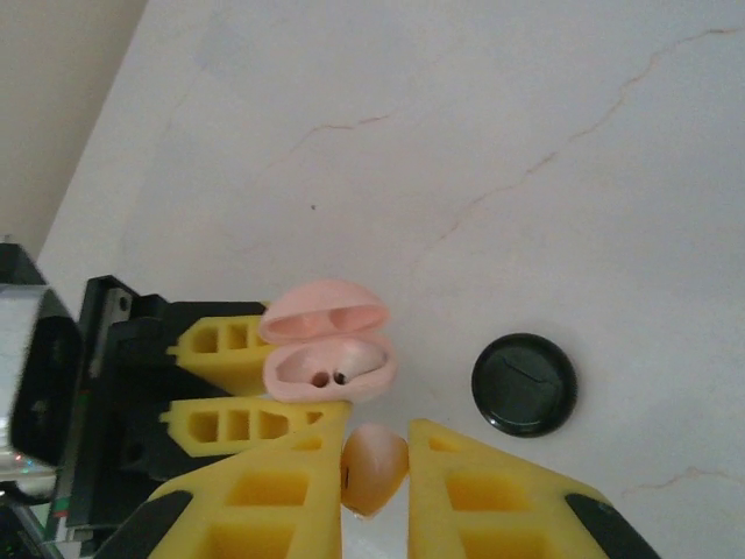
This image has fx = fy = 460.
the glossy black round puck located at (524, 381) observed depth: 211 millimetres.
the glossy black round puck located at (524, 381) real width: 48 millimetres.
